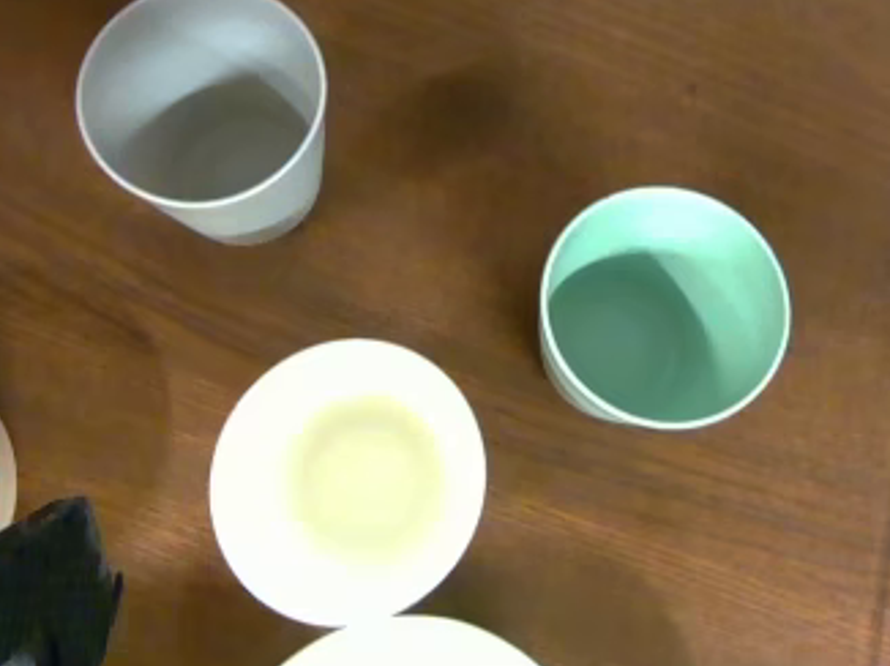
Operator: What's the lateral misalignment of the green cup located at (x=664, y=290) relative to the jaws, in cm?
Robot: For the green cup located at (x=664, y=290): 5.5 centimetres right.
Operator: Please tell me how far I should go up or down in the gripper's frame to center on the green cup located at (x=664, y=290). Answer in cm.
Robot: For the arm to point straight at the green cup located at (x=664, y=290), its up/down shift in the gripper frame is 10.2 centimetres down.
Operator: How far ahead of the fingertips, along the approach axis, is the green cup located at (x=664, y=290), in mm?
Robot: 231 millimetres or so.
